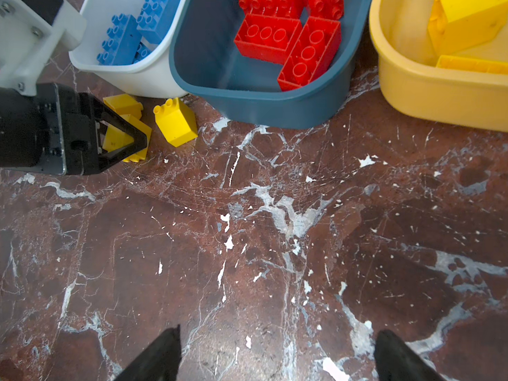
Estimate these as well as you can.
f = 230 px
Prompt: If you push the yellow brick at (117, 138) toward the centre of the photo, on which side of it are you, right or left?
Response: left

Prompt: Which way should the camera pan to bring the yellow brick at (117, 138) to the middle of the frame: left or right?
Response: left

